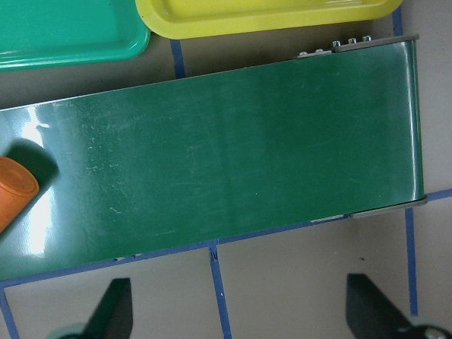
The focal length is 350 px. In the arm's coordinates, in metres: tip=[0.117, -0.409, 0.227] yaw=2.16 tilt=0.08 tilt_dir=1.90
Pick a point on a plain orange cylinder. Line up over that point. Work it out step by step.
Plain orange cylinder: pixel (1, 187)
Where the gripper would land: (210, 196)
Error right in the image ≈ -0.168 m
Error up in the image ≈ 0.021 m
Image right, in the arm's axes = (cos(yaw), sin(yaw)) = (cos(2.16), sin(2.16)) = (-0.556, 0.831)
Image up, in the arm's axes = (-sin(yaw), cos(yaw)) = (-0.831, -0.556)
Move = error right × image right + error up × image up = -0.168 × (-0.556, 0.831) + 0.021 × (-0.831, -0.556) = (0.076, -0.151) m
Target = tip + move = (0.117, -0.409) + (0.076, -0.151) = (0.193, -0.560) m
Length of the move = √(0.076² + (-0.151)²) = 0.169 m
Lined up to begin with (within 0.02 m)? 0.169 ≥ 0.02, so no
